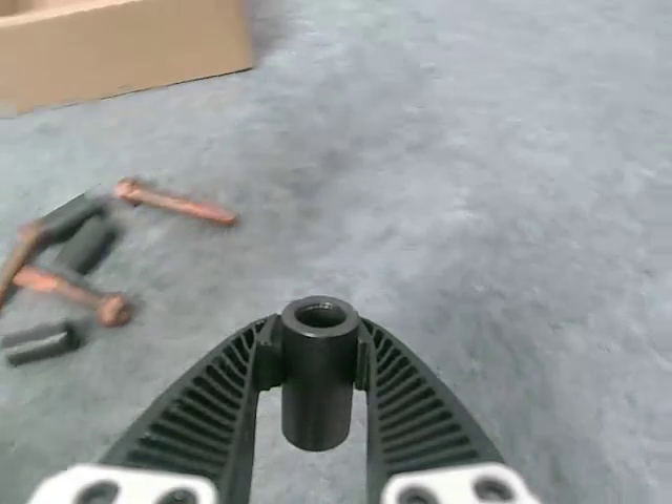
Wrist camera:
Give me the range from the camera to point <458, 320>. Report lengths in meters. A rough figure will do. It's roughly 0.26 meters from the lens.
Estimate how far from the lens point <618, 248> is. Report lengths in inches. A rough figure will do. That's 11 inches.
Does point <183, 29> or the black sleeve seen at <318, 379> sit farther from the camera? Farther: point <183, 29>
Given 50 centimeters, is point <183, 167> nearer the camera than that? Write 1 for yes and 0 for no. 1
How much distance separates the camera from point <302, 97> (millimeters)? That's 337 millimeters.
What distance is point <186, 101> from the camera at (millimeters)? That's 341 millimeters.
